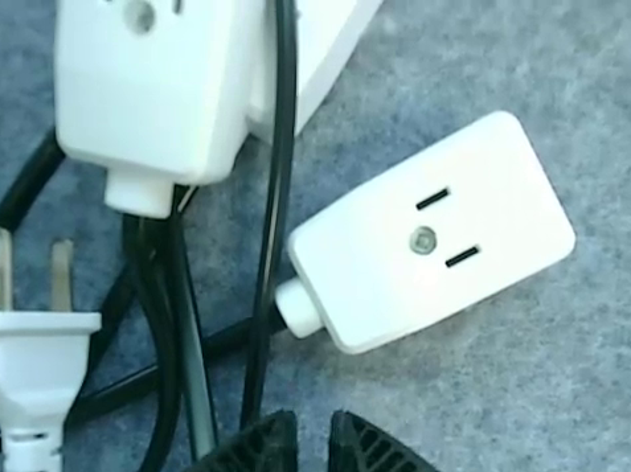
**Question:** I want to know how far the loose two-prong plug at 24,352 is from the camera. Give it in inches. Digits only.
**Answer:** 4.2

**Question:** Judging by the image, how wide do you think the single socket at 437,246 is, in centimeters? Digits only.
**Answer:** 3.0

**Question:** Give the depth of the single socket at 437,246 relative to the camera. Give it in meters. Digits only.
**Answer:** 0.113

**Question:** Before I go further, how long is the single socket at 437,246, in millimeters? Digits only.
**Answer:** 57

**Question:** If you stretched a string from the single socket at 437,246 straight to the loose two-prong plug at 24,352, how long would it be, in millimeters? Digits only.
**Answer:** 77

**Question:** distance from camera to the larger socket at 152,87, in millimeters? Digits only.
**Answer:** 99

